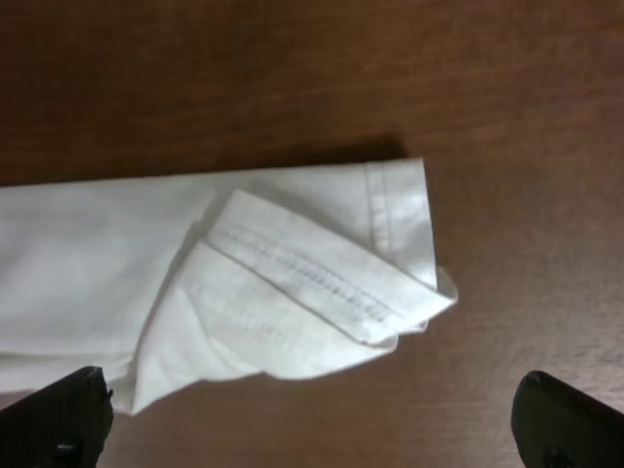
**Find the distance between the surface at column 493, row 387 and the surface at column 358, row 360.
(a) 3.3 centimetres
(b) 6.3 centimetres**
b

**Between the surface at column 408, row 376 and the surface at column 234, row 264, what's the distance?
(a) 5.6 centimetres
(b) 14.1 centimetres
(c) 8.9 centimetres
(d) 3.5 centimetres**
c

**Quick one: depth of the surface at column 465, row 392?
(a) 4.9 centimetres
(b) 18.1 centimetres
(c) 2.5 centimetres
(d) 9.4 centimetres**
b

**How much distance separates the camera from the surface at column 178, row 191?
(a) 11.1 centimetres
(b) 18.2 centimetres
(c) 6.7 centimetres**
b

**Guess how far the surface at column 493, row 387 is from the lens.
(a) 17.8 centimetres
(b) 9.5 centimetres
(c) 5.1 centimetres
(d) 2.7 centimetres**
a

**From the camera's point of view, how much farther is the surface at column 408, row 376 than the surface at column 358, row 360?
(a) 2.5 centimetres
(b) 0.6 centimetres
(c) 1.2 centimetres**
a

